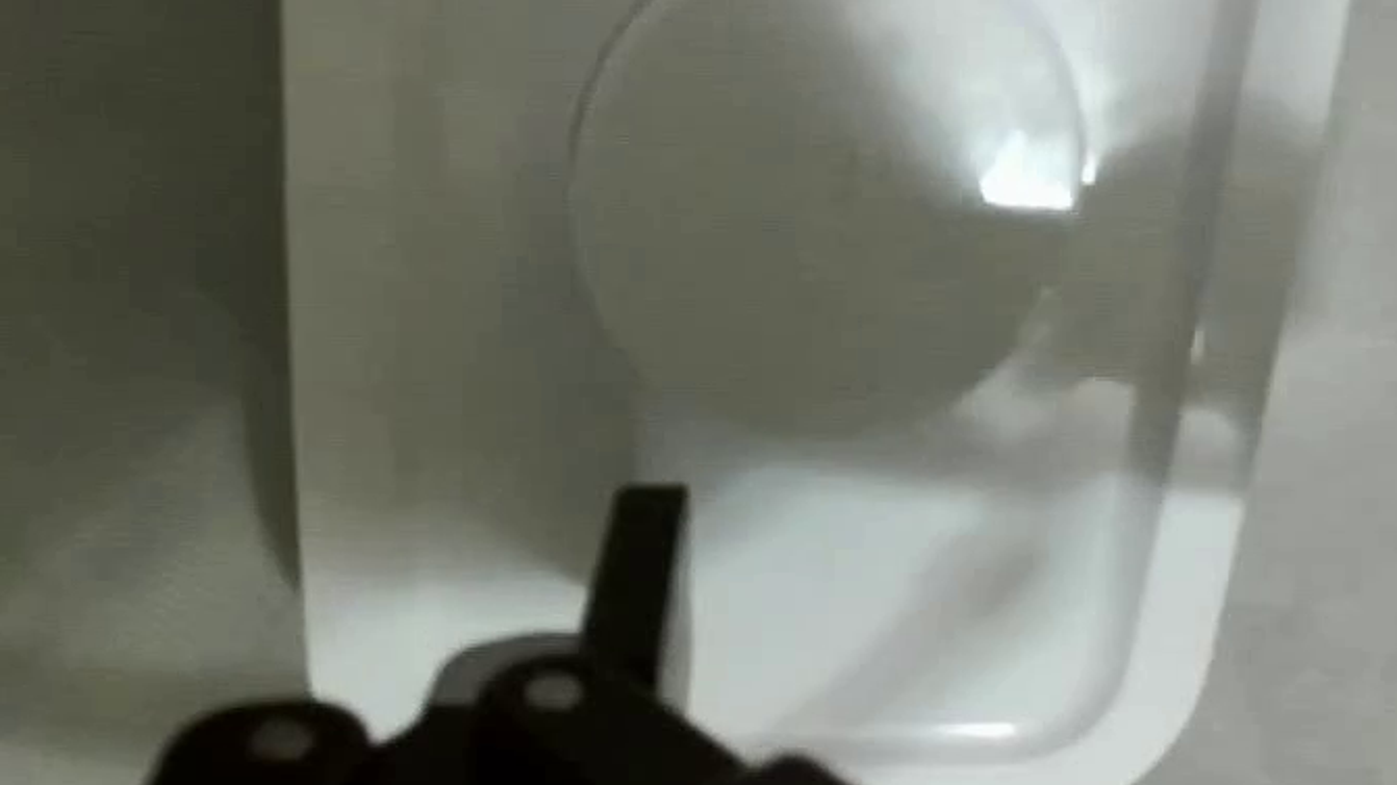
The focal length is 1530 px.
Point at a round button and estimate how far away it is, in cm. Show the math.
Location: (833, 148)
Endpoints: (581, 110), (1060, 252)
Span in pixels = √((1060 − 581)² + (252 − 110)²) = 500 px
Real span ≈ 6.2 cm
Distance = focal length × real span / span in pixels = 1530 × 6.2 / 500 = 19.0 cm
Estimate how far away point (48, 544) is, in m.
0.19
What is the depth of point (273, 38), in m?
0.18
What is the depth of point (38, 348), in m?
0.18
